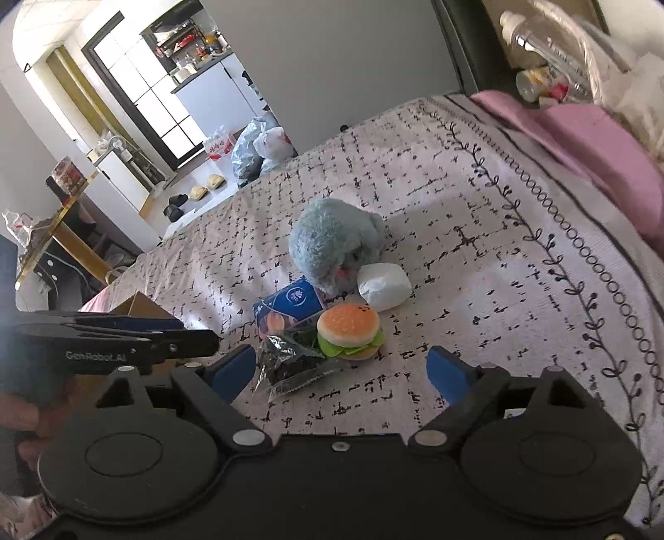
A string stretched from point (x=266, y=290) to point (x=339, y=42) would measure 1308 mm.
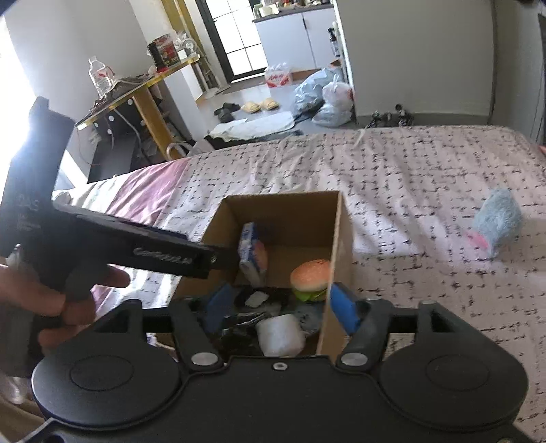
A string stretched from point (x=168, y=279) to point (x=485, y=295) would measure 471 mm.
